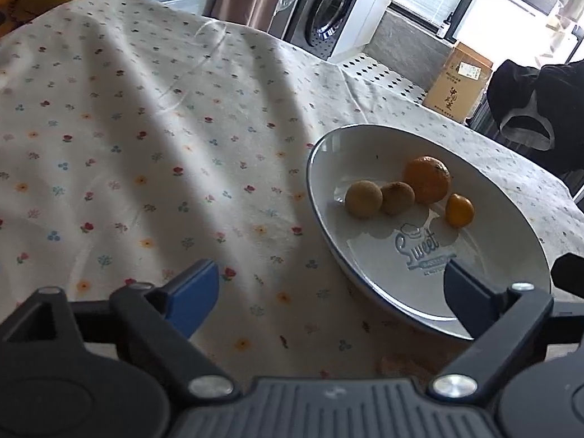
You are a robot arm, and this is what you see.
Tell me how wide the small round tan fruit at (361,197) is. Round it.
1 in
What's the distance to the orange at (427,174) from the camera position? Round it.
13 in
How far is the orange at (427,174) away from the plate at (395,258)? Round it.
3 in
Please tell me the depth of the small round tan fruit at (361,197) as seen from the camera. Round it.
12 in
